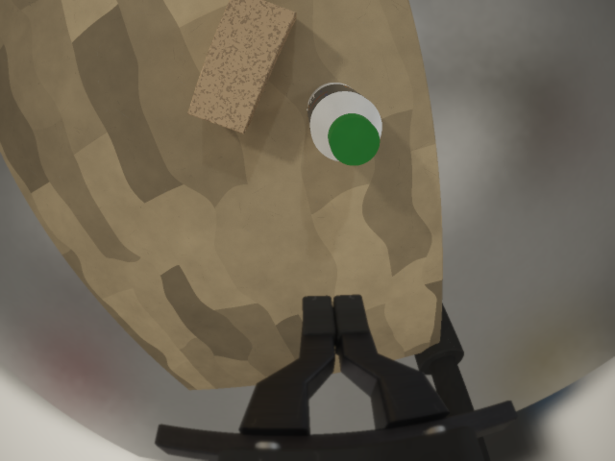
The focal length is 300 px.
Prompt: Tell me if the bottle located at (344, 124) is beyond 300 millimeters from the camera. True or false?
Response: false

Prompt: Figure out whether the box located at (240, 62) or the spot at (518, 345) is nearer the camera. Reply in plain English.
Response: The box located at (240, 62), by the look of it.

Prompt: I need the actual distance from the box located at (240, 62) to the spot at (506, 307), not the on-screen one. Reply in plain English.
Response: My estimate is 1992 millimeters.

Prompt: So how far away from us is the spot at (95, 231) in this picture? Reply in plain English.
Response: Somewhere near 321 millimeters.

Prompt: Estimate how far the bottle located at (344, 124) lies from the spot at (259, 212) in the physical scene. Reply in plain English.
Response: That's roughly 173 millimeters.

Prompt: Depth reading at the spot at (274, 203)? Reply in plain English.
Response: About 311 millimeters.

